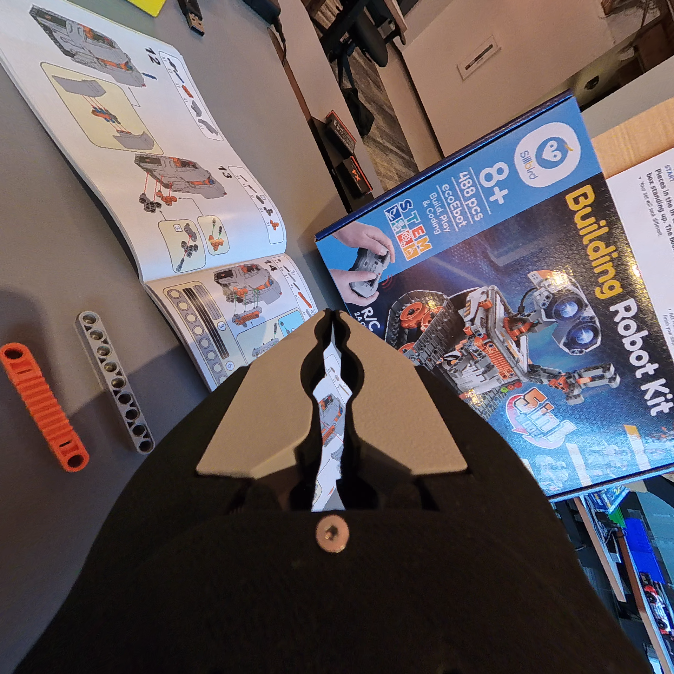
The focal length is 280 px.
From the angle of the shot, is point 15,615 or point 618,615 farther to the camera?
point 618,615

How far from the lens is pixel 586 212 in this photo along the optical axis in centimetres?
22.1

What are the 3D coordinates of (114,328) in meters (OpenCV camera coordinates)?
(-0.114, -0.005, 0.146)

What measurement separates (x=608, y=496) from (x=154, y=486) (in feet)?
8.01

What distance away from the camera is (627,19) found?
4.42 meters

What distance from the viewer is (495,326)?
247 mm

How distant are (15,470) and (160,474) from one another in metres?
0.10

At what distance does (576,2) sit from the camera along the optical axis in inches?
181.47

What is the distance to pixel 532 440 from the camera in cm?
25.9

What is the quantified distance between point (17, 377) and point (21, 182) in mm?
96

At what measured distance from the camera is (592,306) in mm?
232

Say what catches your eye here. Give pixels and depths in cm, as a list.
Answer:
- grey table [54,237]: 13.9 cm
- open instruction booklet [164,182]: 18.2 cm
- blue kit box [510,291]: 24.0 cm
- dark plug [193,16]: 25.5 cm
- orange ribbed beam [44,404]: 11.4 cm

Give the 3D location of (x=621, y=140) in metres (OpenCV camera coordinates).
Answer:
(0.271, -0.187, 0.269)

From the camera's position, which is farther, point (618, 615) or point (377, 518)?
point (618, 615)

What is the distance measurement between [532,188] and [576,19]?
25.479ft

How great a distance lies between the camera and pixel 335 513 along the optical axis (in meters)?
0.05

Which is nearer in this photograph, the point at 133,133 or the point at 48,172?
the point at 48,172

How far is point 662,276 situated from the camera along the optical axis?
27.6 centimetres
